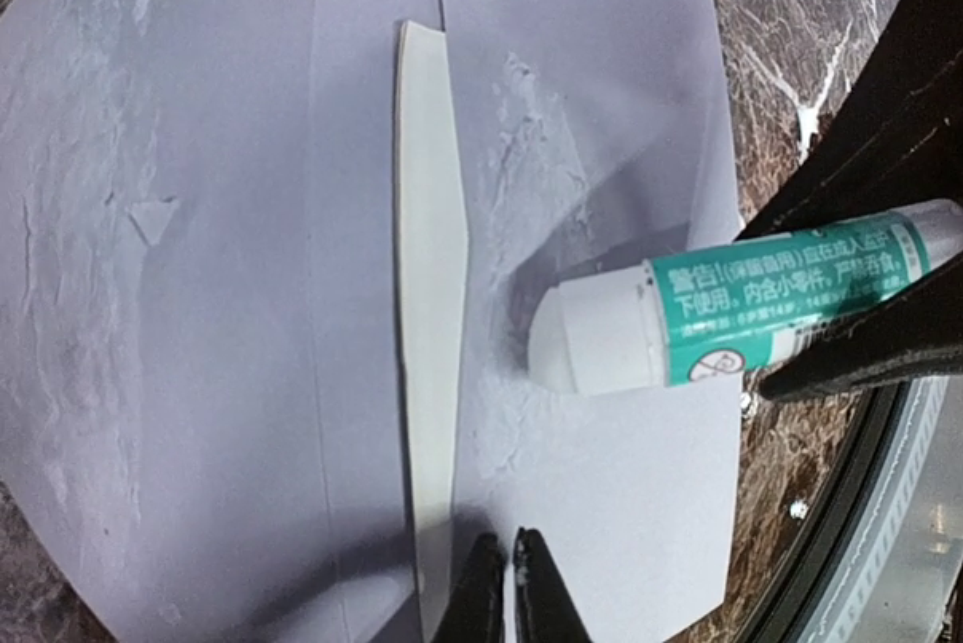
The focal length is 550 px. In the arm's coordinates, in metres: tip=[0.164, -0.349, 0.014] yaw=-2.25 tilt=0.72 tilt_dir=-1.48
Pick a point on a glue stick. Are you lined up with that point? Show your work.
Glue stick: pixel (713, 311)
Going straight down, the gripper lands at: (498, 545)
Error right in the image ≈ 0.020 m
Error up in the image ≈ 0.045 m
Image right, in the arm's axes = (cos(yaw), sin(yaw)) = (cos(-2.25), sin(-2.25)) = (-0.628, -0.778)
Image up, in the arm's axes = (-sin(yaw), cos(yaw)) = (0.778, -0.628)
Move = error right * image right + error up * image up = 0.020 * (-0.628, -0.778) + 0.045 * (0.778, -0.628) = (0.022, -0.044) m
New position = tip + move = (0.164, -0.349) + (0.022, -0.044) = (0.186, -0.393) m
Distance to move = sqrt(0.022^2 + (-0.044)^2) = 0.049 m
Lined up (within 0.02 m)? 0.049 >= 0.02, so no
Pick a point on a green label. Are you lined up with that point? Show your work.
Green label: pixel (745, 303)
Going straight down, the gripper lands at: (498, 545)
Error right in the image ≈ 0.025 m
Error up in the image ≈ 0.046 m
Image right, in the arm's axes = (cos(yaw), sin(yaw)) = (cos(-2.25), sin(-2.25)) = (-0.628, -0.778)
Image up, in the arm's axes = (-sin(yaw), cos(yaw)) = (0.778, -0.628)
Move = error right * image right + error up * image up = 0.025 * (-0.628, -0.778) + 0.046 * (0.778, -0.628) = (0.020, -0.048) m
New position = tip + move = (0.164, -0.349) + (0.020, -0.048) = (0.184, -0.397) m
Distance to move = sqrt(0.020^2 + (-0.048)^2) = 0.052 m
Lined up (within 0.02 m)? 0.052 >= 0.02, so no
